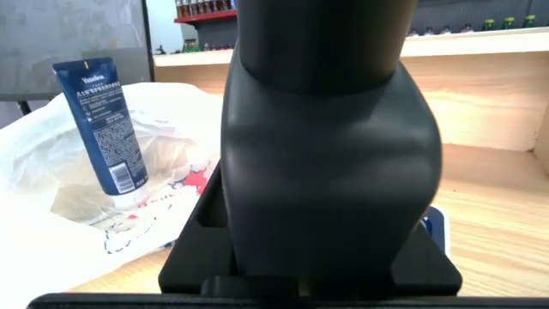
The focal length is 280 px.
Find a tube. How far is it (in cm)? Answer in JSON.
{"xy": [103, 128], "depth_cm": 33.0}
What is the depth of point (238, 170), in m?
0.048
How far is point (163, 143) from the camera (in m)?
0.431
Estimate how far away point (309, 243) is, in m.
0.057
